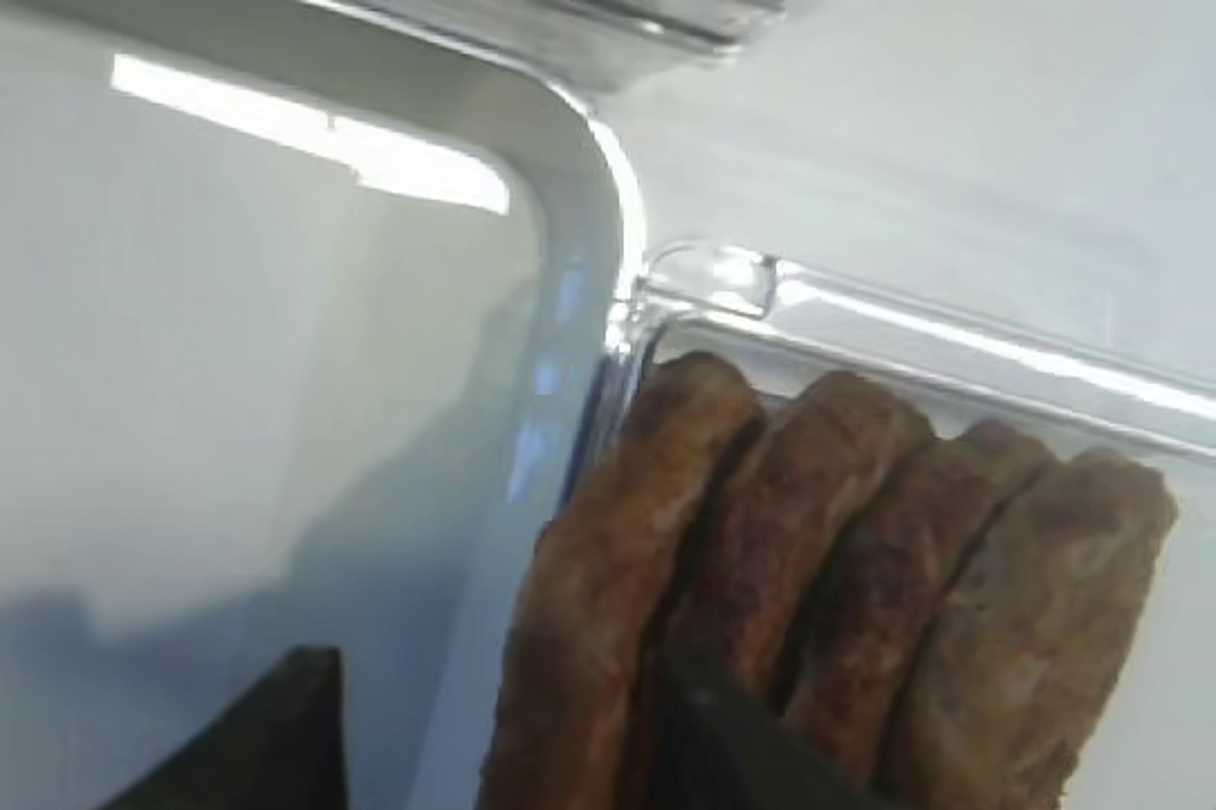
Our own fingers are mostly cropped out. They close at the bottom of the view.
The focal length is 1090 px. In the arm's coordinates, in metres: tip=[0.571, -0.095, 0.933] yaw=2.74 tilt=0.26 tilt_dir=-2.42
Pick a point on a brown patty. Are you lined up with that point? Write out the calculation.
Brown patty: pixel (885, 582)
Spot straight below the gripper: (478, 727)
Offset right in the image ≈ 0.059 m
Offset up in the image ≈ 0.016 m
Image right, in the arm's axes = (cos(yaw), sin(yaw)) = (cos(2.74), sin(2.74)) = (-0.920, 0.391)
Image up, in the arm's axes = (-sin(yaw), cos(yaw)) = (-0.391, -0.920)
Move = offset right * image right + offset up * image up = 0.059 * (-0.920, 0.391) + 0.016 * (-0.391, -0.920) = (-0.061, 0.008) m
Target = tip + move = (0.571, -0.095) + (-0.061, 0.008) = (0.510, -0.087) m
Distance to move = sqrt((-0.061)^2 + 0.008^2) = 0.062 m
Lined up (within 0.02 m)? 0.062 >= 0.02, so no
